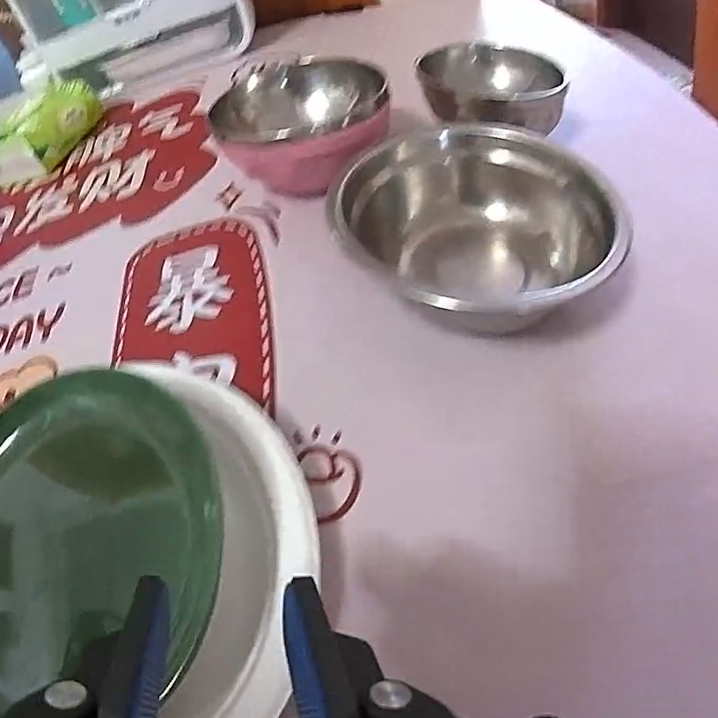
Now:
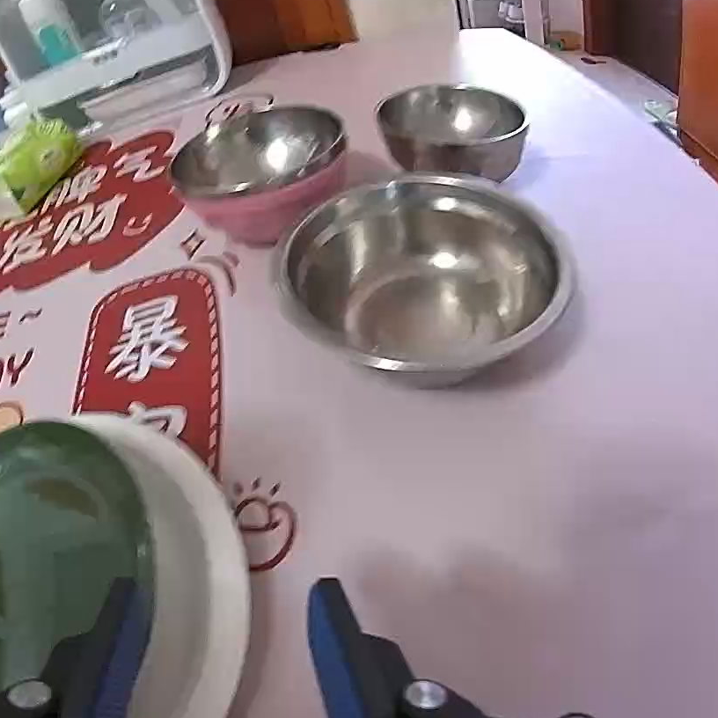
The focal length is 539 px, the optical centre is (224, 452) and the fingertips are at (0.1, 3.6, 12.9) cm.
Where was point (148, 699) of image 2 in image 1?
[201, 674]
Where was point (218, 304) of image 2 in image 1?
[262, 254]
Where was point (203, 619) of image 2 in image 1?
[270, 575]
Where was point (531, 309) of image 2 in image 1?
[586, 259]
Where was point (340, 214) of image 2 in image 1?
[396, 158]
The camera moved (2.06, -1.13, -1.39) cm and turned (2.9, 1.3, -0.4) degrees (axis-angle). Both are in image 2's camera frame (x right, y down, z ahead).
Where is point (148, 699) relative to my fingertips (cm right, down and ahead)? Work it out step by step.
In image 1: (201, 674)
Lens distortion: too large to triangulate
Depth ≈ 19.3 cm
Right of the camera ≈ -3.0 cm
Down from the camera ≈ 9.6 cm
Offset = (right, down, depth) - fingertips = (-3.0, 9.6, 19.3) - (0.1, 3.6, 12.9) = (-3.1, 6.0, 6.4) cm
If I closed now, would that point be between the fingertips? no
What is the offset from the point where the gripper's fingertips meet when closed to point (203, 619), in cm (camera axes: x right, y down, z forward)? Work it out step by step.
In image 1: (270, 575)
Lens distortion: small
Without the rotation = (270, 575) rotated by (-2.9, -1.3, 0.4) degrees = (257, 604)
Parallax in x = 257 - 203 = 54 px
Pixels from centre = 257 - 224 = 33 px
Depth = (focal length × move right - pixels from centre × move ahead) / parallax = (539 × 2.06 - 33 × (-1.39)) / 54 = (1110.34 - (-45.87)) / 54 = 1156.21 / 54 = 21.4 cm
Right of the camera ≈ -0.8 cm
Down from the camera ≈ 6.9 cm
Offset = (right, down, depth) - fingertips = (-0.8, 6.9, 21.4) - (0.1, 3.6, 12.9) = (-0.9, 3.3, 8.5) cm
If I closed now, would that point be between the fingertips? no
